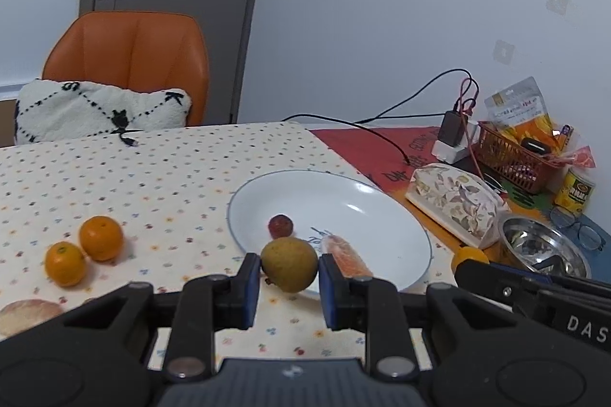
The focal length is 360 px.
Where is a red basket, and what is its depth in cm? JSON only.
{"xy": [524, 167], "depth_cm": 64.3}
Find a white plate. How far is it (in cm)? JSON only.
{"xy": [323, 204], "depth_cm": 42.8}
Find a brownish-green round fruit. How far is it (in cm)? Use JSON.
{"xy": [288, 260], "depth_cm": 15.1}
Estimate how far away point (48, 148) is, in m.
0.45
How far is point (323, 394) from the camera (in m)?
0.05
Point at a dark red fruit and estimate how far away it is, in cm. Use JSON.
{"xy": [280, 226], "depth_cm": 36.0}
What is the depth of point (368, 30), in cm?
114.5
